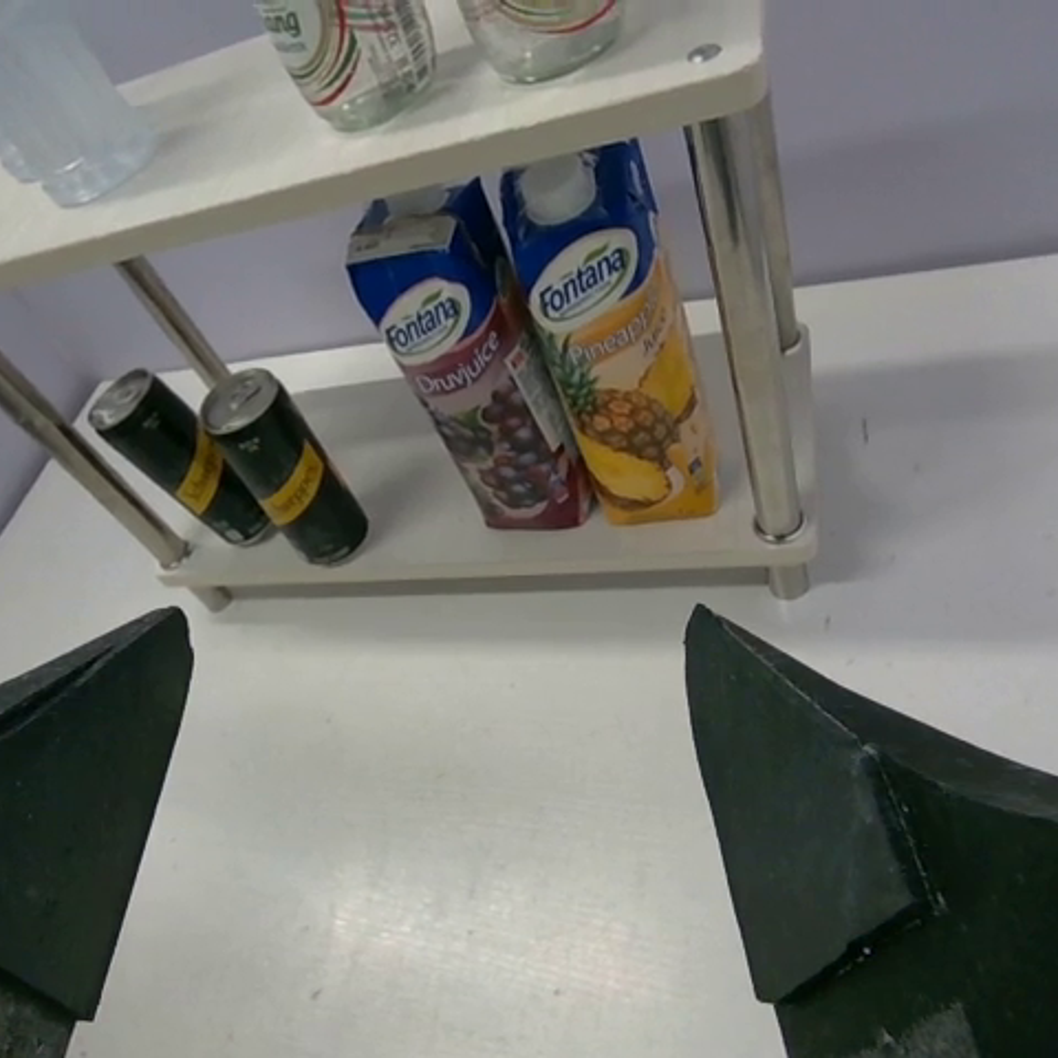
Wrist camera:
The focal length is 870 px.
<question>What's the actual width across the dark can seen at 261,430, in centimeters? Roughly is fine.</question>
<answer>5 centimeters, roughly.</answer>
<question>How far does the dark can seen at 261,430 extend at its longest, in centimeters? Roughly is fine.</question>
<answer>15 centimeters end to end.</answer>
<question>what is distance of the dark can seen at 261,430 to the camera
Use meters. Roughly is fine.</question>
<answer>I'd estimate 0.53 meters.</answer>
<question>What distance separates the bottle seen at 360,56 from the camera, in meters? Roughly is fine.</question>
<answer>About 0.35 meters from the camera.</answer>
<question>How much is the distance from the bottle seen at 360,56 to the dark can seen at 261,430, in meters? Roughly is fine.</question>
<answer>Around 0.24 meters, point to point.</answer>
